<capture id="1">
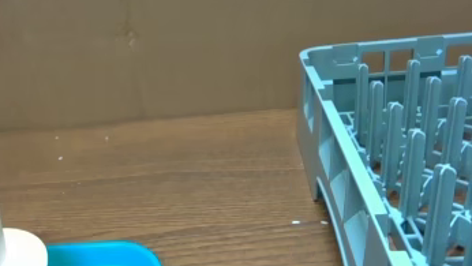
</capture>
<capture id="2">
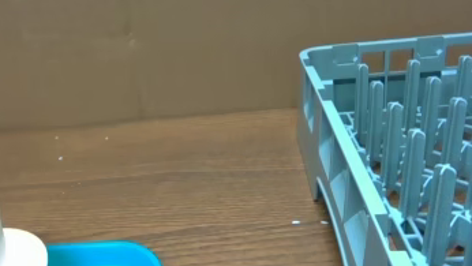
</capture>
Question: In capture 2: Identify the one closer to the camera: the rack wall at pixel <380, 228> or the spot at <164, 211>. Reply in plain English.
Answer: Between the spot at <164, 211> and the rack wall at pixel <380, 228>, the nearer to the camera turns out to be the rack wall at pixel <380, 228>.

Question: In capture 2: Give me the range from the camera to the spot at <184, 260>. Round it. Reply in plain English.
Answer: The spot at <184, 260> is at a depth of 38 cm.

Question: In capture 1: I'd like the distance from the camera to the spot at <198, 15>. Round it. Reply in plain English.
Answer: The camera is separated from the spot at <198, 15> by 58 cm.

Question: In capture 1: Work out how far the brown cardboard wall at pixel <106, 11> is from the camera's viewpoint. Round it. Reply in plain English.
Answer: The camera depth at the brown cardboard wall at pixel <106, 11> is 57 cm.

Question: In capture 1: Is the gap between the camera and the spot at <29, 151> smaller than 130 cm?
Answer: Yes

